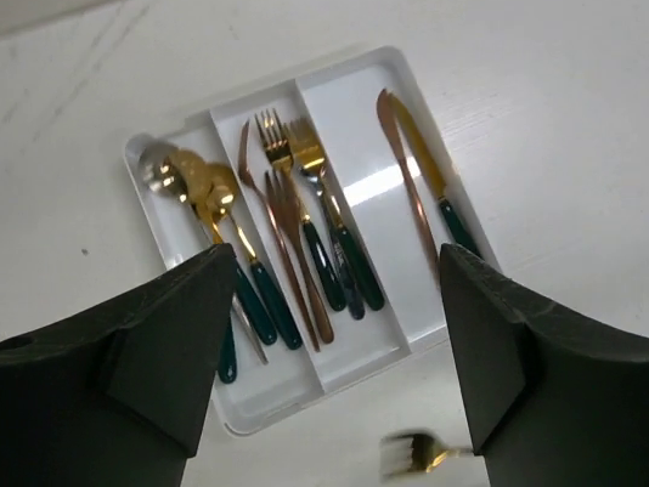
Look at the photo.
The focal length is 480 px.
Input: If I widen the canvas only on the side where the gold fork at (410, 453) lies relative to the gripper, do I extend the left or right edge?
Output: right
Input: Turning the photo 90 degrees so its right edge becomes the bottom, would the gold fork at (410, 453) be below or above the gripper?
Output: below
